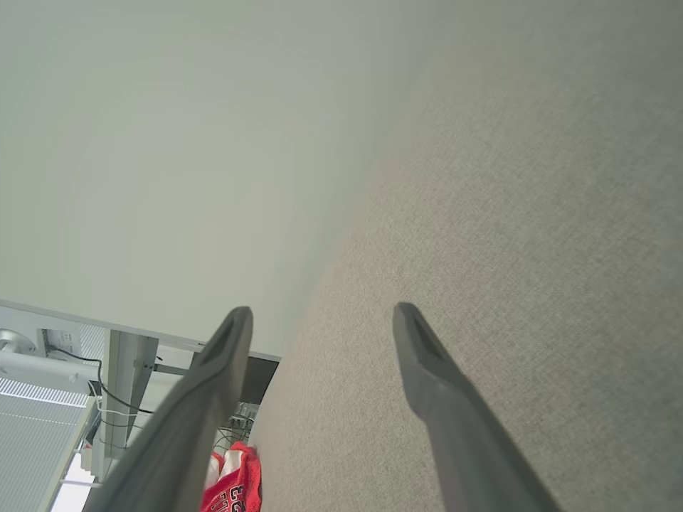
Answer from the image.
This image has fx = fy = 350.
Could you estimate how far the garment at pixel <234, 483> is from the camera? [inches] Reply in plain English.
In camera coordinates, the garment at pixel <234, 483> has a depth of 17.8 inches.
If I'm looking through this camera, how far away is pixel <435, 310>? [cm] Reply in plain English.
The depth of pixel <435, 310> is 21.8 centimeters.
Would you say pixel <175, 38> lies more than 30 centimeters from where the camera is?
Yes
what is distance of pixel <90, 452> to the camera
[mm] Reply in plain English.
The z-distance from the camera to pixel <90, 452> is 1215 millimeters.
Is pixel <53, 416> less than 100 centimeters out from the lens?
No
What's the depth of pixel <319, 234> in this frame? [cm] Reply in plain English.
Measured from the camera, pixel <319, 234> is 80.4 centimeters away.
